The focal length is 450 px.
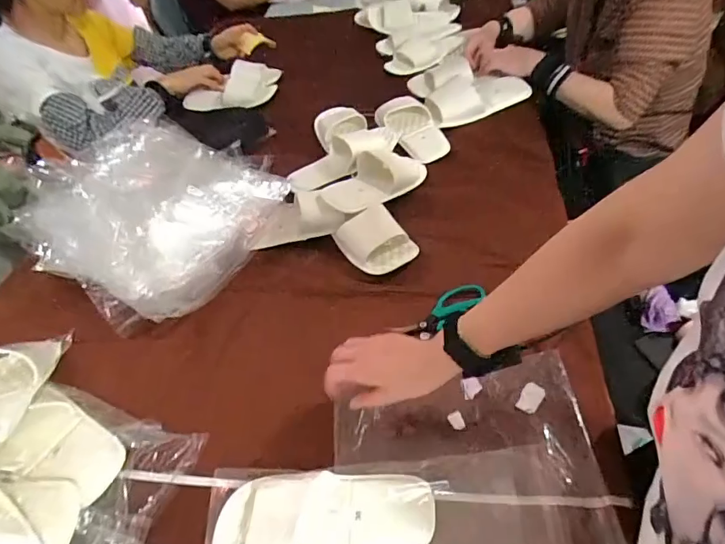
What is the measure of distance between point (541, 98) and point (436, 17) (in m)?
0.493

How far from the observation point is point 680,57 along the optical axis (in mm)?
872

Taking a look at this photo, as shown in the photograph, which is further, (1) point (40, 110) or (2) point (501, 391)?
(1) point (40, 110)

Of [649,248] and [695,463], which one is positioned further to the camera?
[649,248]

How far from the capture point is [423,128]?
0.938 m

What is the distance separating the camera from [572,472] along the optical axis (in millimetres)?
474

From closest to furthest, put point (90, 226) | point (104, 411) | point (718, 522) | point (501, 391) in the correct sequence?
point (718, 522)
point (501, 391)
point (104, 411)
point (90, 226)

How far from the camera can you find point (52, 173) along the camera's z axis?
83.4 cm

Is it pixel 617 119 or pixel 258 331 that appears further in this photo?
pixel 617 119

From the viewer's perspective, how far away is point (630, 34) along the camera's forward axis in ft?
2.824

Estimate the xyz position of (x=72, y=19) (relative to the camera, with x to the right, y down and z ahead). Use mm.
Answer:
(-725, -636, 1198)

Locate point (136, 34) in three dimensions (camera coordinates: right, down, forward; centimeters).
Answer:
(-65.6, -69.3, 137.4)

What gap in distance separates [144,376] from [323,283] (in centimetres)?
27.7

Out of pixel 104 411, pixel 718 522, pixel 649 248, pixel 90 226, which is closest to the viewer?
pixel 718 522

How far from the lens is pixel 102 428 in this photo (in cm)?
61.2

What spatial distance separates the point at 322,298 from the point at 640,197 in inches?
17.99

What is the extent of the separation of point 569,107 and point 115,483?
1.042 metres

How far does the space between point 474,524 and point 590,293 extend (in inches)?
10.70

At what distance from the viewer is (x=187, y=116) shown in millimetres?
1204

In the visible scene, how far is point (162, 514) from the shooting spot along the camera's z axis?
21.37 inches

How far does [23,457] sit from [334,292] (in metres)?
0.440

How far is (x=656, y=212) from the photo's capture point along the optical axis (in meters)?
0.328

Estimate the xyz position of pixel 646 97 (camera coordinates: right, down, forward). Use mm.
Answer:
(591, -361, 895)
